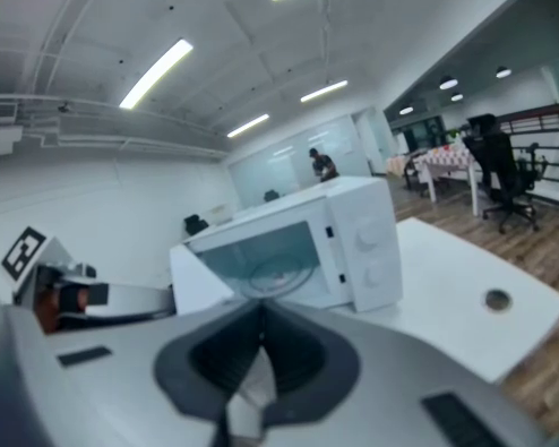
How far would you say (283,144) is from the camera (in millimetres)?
4996

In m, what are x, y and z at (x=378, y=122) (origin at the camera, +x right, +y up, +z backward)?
(3.012, 2.947, -4.289)

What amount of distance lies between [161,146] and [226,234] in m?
3.917

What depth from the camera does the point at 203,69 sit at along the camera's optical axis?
7.937ft

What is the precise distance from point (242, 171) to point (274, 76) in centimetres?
303.2

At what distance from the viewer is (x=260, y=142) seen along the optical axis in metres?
5.114

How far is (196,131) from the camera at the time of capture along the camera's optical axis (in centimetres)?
416.0

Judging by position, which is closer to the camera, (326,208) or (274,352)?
(274,352)

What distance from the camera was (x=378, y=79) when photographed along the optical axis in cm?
332.1

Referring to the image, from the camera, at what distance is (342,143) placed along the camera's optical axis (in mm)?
4674

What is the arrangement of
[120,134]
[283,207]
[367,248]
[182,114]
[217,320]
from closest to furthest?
[217,320], [367,248], [283,207], [120,134], [182,114]

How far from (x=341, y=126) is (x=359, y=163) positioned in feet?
4.059

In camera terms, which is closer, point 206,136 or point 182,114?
point 182,114

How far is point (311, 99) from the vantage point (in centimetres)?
448.3

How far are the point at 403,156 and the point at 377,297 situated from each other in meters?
3.920

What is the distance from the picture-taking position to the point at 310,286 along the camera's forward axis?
0.405 meters

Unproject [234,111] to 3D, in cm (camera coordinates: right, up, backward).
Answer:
(-121.2, 317.2, -413.9)

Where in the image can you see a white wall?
(99, 220)
